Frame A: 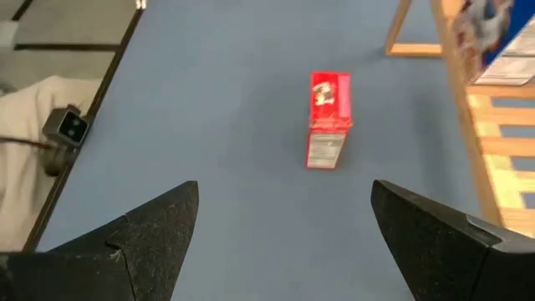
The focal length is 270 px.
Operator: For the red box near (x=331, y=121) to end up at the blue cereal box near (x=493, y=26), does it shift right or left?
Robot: right
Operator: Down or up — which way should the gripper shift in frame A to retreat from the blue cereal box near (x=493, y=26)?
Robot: down
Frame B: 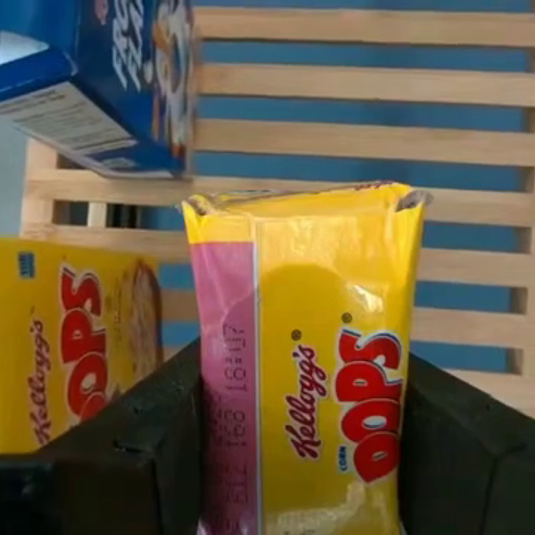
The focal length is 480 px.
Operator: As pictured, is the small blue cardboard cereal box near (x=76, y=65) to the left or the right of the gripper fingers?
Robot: left
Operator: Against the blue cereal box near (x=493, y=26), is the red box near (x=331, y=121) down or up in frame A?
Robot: down
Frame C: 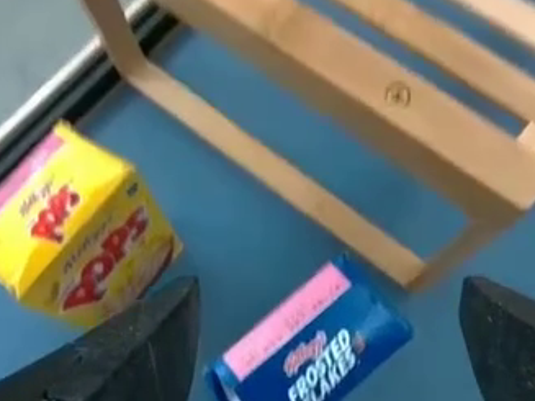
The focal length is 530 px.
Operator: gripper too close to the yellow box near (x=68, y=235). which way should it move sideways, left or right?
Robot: right
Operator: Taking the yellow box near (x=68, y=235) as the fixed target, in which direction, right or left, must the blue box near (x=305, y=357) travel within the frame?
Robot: left
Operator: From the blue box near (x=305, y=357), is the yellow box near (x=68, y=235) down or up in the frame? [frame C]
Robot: up
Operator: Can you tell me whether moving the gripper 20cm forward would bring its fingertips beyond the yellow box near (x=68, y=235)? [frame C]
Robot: yes
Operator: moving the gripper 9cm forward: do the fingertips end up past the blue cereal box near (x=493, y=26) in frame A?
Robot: no
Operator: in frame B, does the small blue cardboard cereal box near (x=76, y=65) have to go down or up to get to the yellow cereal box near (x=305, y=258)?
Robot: down
